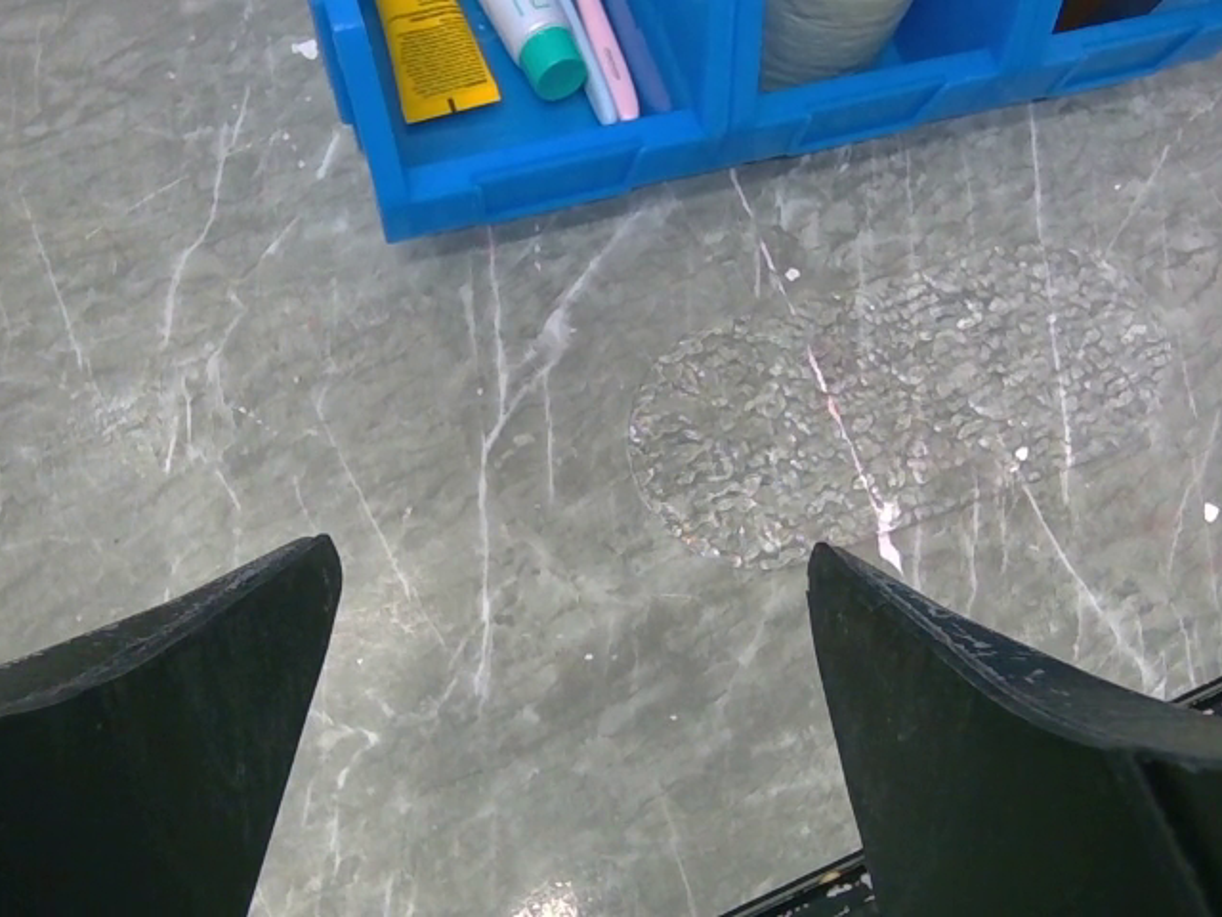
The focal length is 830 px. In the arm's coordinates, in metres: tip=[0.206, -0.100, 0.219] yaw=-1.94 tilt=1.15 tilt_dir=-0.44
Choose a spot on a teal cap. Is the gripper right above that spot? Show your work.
Teal cap: pixel (552, 62)
Spot straight below the gripper: (508, 630)
Gap right in the picture ~ 0.007 m
Gap up in the picture ~ 0.254 m
Picture right, in the arm's axes = (cos(yaw), sin(yaw)) = (cos(-1.94), sin(-1.94)) = (-0.361, -0.933)
Picture up, in the arm's axes = (-sin(yaw), cos(yaw)) = (0.933, -0.361)
Move = gap right * picture right + gap up * picture up = 0.007 * (-0.361, -0.933) + 0.254 * (0.933, -0.361) = (0.234, -0.098) m
Goal = tip + move = (0.206, -0.100) + (0.234, -0.098) = (0.440, -0.198) m
Distance to move = sqrt(0.234**2 + (-0.098)**2) = 0.254 m
Lined up (within 0.02 m)? 0.254 >= 0.02, so no
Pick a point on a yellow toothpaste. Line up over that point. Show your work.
Yellow toothpaste: pixel (440, 65)
Spot straight below the gripper: (508, 630)
Gap right in the picture ~ -0.045 m
Gap up in the picture ~ 0.258 m
Picture right, in the arm's axes = (cos(yaw), sin(yaw)) = (cos(-1.94), sin(-1.94)) = (-0.361, -0.933)
Picture up, in the arm's axes = (-sin(yaw), cos(yaw)) = (0.933, -0.361)
Move = gap right * picture right + gap up * picture up = -0.045 * (-0.361, -0.933) + 0.258 * (0.933, -0.361) = (0.257, -0.051) m
Goal = tip + move = (0.206, -0.100) + (0.257, -0.051) = (0.463, -0.151) m
Distance to move = sqrt(0.257**2 + (-0.051)**2) = 0.262 m
Already lined up (within 0.02 m)? 0.262 >= 0.02, so no
